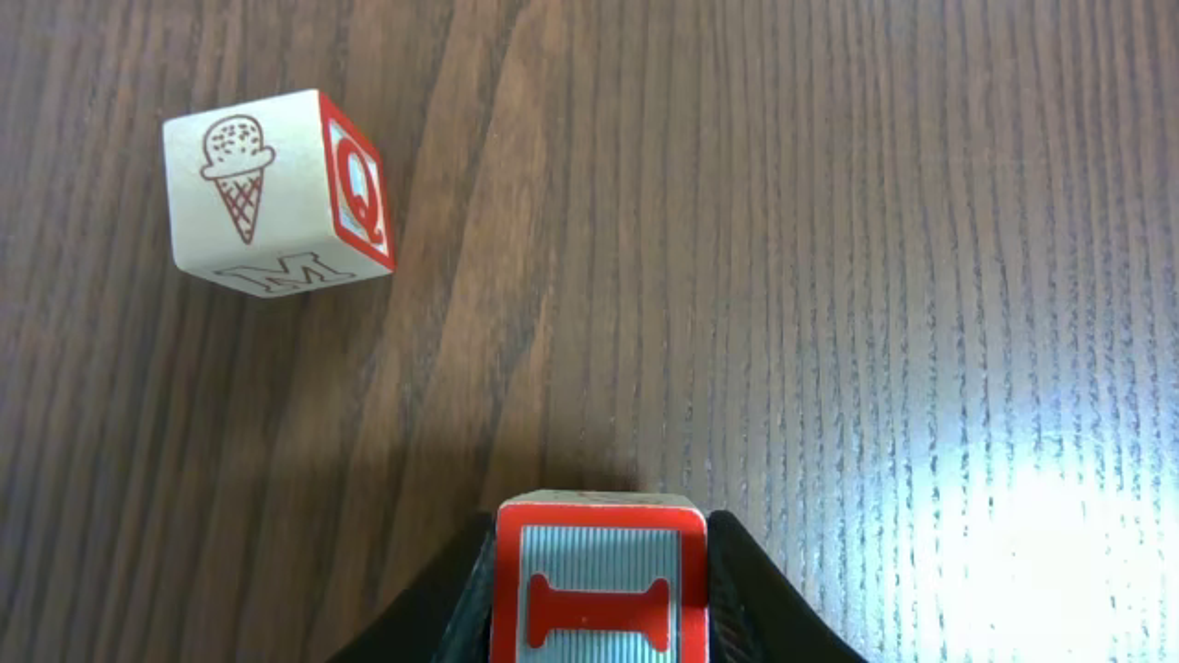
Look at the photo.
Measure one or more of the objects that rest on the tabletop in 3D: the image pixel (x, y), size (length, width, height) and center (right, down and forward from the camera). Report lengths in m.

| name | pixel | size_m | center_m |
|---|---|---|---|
| white wooden letter block | [282, 194] | [0.032, 0.030, 0.030] | [-0.060, -0.025, 0.122] |

